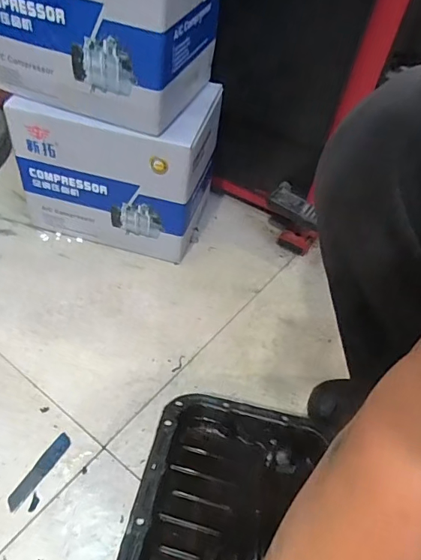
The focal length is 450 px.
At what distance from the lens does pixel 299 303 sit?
731mm

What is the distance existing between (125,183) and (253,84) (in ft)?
0.865

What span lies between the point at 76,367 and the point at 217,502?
0.888 feet

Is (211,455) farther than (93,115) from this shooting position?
No

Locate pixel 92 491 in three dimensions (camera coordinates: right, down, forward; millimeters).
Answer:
(-138, 247, 492)

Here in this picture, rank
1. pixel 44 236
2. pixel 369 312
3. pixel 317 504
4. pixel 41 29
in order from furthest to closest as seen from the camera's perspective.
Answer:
pixel 44 236, pixel 41 29, pixel 369 312, pixel 317 504

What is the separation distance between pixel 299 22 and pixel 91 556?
0.745 meters

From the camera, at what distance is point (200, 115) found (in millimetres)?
655

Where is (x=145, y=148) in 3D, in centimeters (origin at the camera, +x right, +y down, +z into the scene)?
(-9.0, -17.4, 61.6)

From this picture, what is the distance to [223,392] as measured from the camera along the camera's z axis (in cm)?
60.5

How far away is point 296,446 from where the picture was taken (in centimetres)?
50.6

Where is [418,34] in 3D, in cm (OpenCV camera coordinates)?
(25.4, -30.0, 60.5)

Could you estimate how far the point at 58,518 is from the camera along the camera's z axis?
18.41 inches

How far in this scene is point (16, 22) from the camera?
56.2 cm

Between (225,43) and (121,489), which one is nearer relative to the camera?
(121,489)

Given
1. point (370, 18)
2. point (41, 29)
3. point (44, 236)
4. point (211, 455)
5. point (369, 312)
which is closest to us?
point (369, 312)

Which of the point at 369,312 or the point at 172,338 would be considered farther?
the point at 172,338

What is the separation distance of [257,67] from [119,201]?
0.973 ft

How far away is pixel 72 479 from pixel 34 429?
3.26 inches

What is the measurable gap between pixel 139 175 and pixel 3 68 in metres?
0.227

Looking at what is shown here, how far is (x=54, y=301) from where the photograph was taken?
66.9 centimetres

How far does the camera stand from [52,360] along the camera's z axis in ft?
1.968

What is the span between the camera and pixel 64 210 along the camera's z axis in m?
0.734
